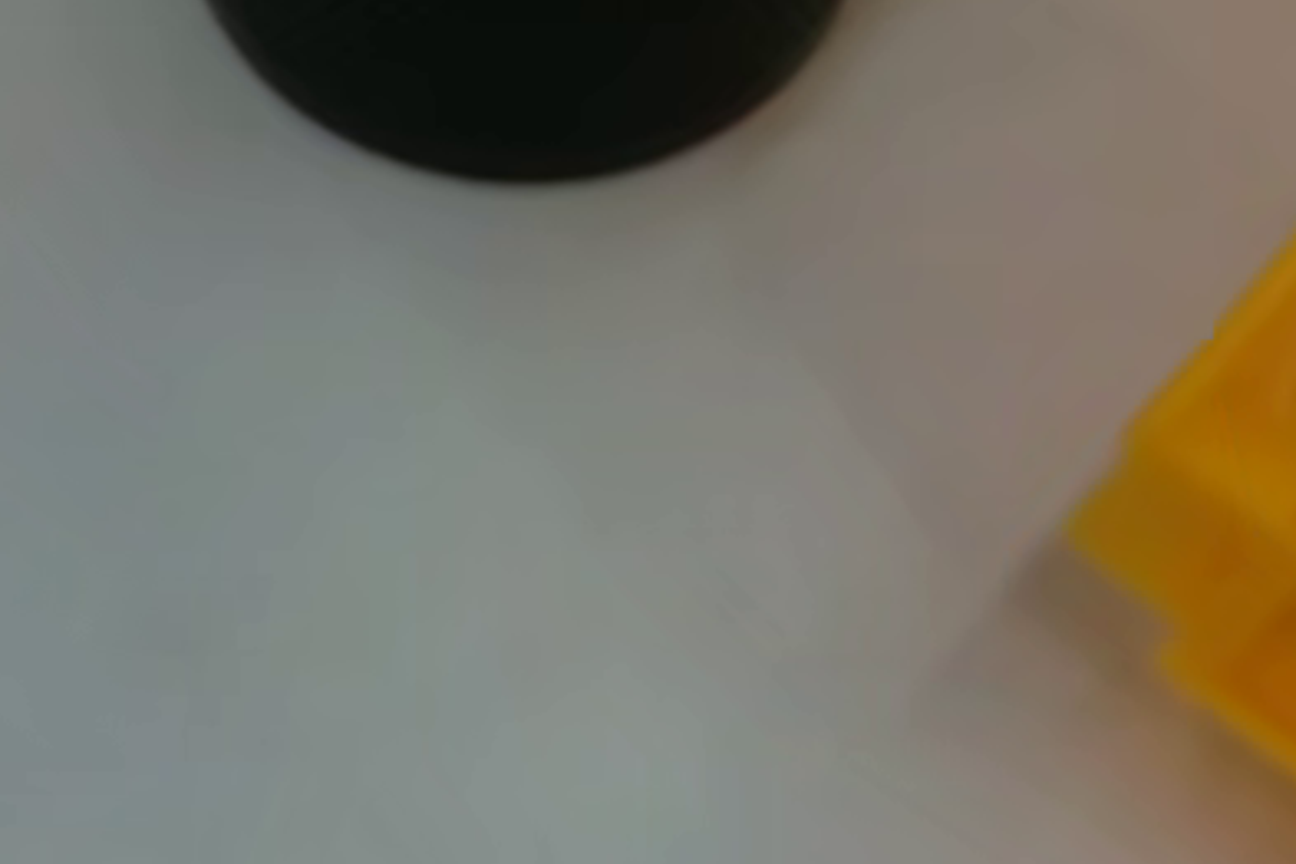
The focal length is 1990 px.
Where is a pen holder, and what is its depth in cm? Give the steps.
Position in the image: (476, 47)
Edges: (242, 49), (809, 49)
Size in pixels = 809 − 242 = 567 px
Physical size ≈ 6.2 cm
Depth = focal length × physical size ÷ size in pixels = 1990 × 6.2 ÷ 567 = 21.8 cm
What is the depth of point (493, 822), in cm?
20.8
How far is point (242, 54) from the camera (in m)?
0.228
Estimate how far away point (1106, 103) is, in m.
0.229
